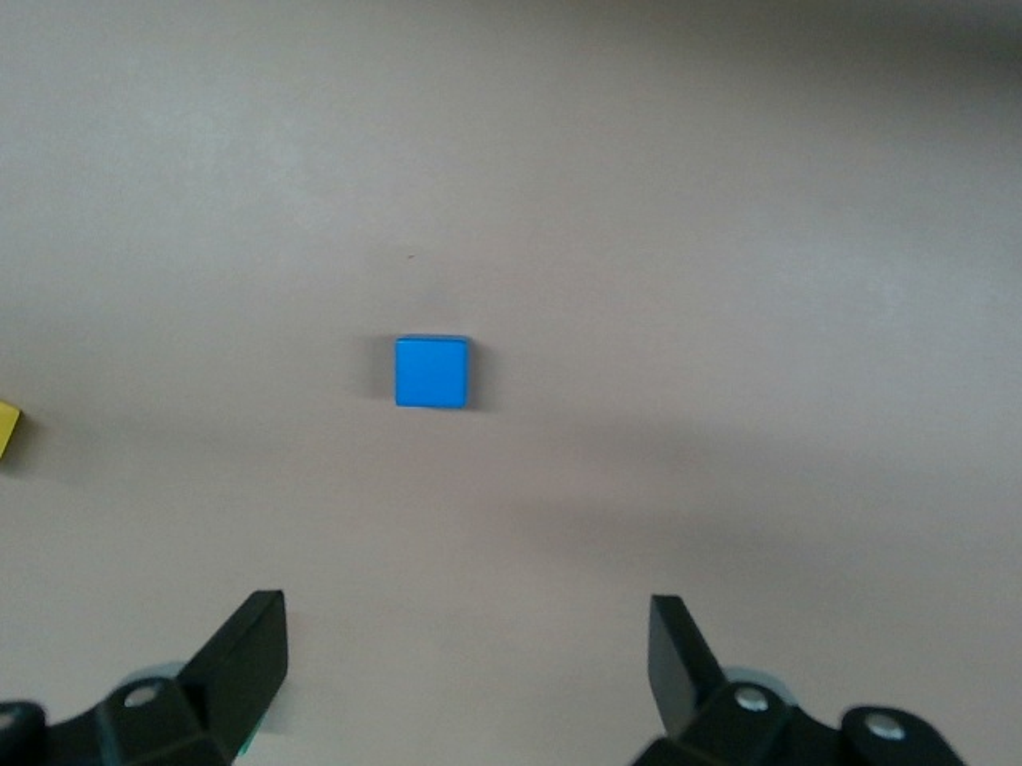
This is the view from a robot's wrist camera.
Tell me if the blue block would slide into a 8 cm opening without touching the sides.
yes
